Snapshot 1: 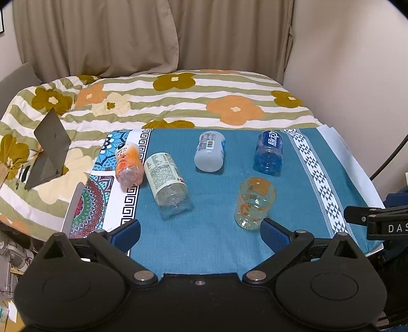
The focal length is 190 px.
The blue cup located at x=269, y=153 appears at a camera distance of 37 centimetres.
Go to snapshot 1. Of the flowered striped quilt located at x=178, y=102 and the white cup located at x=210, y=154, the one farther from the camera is the flowered striped quilt.
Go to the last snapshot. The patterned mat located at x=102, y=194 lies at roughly 36 centimetres from the camera.
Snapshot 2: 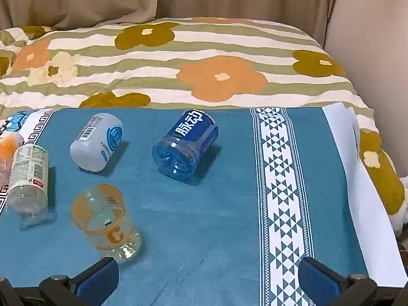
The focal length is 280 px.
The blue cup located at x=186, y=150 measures 6 centimetres across.
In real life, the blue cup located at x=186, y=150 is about 10 centimetres long.
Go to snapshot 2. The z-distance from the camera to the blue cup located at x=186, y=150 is 35 centimetres.
